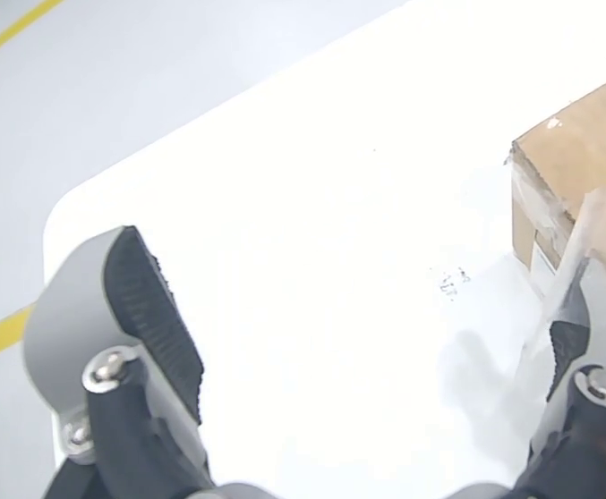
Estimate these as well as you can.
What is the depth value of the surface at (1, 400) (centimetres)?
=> Approximately 138.5 centimetres
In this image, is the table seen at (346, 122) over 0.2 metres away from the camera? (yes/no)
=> Yes
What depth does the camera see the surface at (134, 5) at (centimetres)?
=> Approximately 169.8 centimetres
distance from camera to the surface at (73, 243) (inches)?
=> Approximately 20.2 inches
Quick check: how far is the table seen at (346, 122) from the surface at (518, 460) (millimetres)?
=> Approximately 313 millimetres
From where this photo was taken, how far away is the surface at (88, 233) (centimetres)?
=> Approximately 50.9 centimetres
